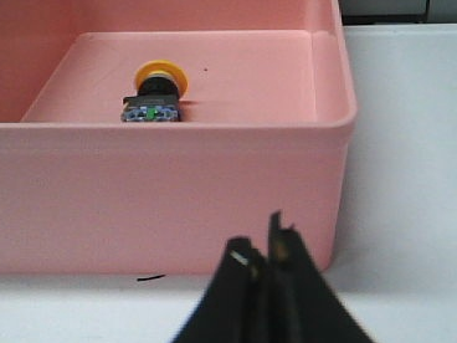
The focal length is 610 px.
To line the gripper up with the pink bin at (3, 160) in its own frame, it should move 117 millimeters left and 45 millimeters down.
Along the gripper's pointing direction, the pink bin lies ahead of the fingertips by 152 millimeters.
